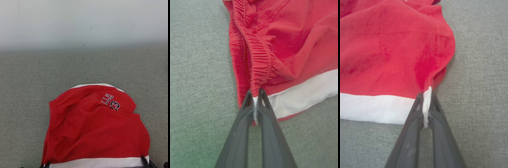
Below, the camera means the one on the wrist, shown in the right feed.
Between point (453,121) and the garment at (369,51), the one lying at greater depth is the garment at (369,51).
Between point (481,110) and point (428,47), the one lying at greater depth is point (428,47).
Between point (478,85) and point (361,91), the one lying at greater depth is point (361,91).
